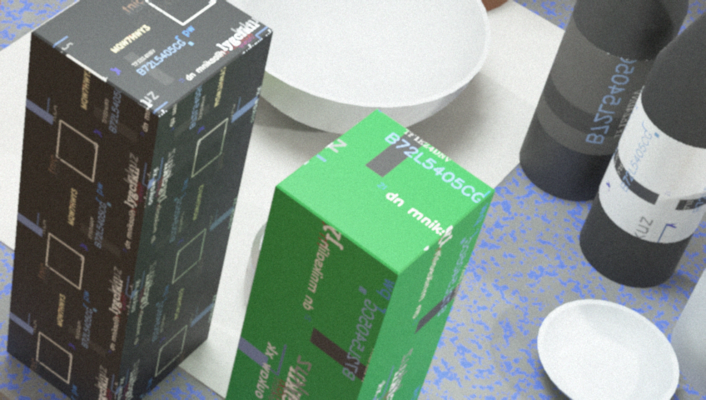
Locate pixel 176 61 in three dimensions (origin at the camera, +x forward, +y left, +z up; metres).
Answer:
(0.695, 0.074, 0.058)

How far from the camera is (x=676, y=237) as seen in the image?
36.91 inches

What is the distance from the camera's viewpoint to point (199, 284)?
32.21 inches

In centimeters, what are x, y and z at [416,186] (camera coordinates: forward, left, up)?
(71.2, -2.7, 0.6)

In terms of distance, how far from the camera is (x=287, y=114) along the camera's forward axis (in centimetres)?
97.5

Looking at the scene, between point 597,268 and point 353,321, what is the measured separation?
11.60 inches

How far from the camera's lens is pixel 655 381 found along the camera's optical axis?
908 mm

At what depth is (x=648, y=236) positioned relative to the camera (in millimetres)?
934

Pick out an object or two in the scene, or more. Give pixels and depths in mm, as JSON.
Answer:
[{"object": "box", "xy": [129, 187], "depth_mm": 708}]

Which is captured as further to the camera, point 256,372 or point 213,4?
point 256,372

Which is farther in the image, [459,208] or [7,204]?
[7,204]

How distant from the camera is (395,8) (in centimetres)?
105.7

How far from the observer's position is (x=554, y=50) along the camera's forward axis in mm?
1099

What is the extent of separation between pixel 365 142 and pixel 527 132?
0.301 meters

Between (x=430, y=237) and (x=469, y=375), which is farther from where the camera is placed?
(x=469, y=375)

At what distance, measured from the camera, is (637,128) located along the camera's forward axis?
2.966ft

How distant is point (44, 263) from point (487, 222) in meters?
0.301

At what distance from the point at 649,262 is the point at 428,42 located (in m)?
0.205
